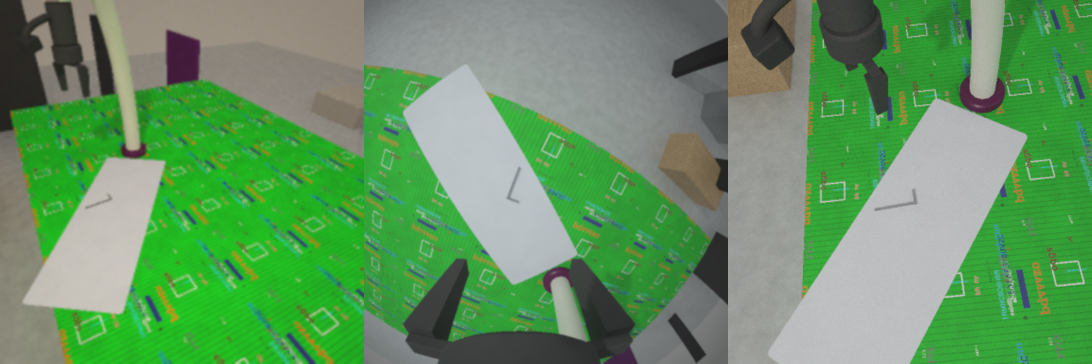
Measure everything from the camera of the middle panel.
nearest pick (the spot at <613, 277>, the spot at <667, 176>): spot at <613, 277>
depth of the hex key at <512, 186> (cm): 40
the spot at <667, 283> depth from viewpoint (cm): 54
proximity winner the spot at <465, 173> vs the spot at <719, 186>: spot at <465, 173>
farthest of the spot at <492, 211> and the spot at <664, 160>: spot at <664, 160>
